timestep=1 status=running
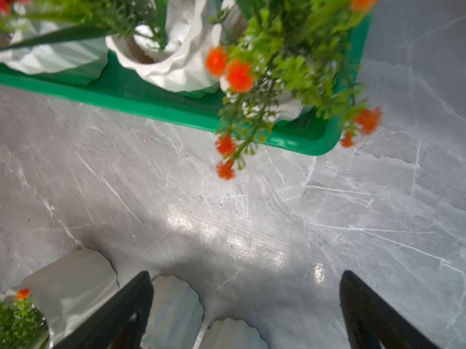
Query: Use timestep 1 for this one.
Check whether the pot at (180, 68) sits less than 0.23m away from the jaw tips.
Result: Yes.
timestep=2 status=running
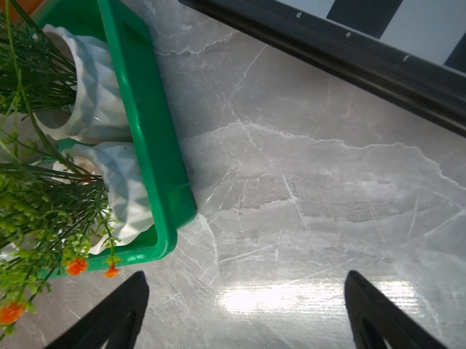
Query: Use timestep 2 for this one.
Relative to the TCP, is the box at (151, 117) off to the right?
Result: No.
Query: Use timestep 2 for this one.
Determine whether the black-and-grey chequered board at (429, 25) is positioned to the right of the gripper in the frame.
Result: Yes.
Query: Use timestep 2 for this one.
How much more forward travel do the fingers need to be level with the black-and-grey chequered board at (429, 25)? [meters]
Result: 0.071
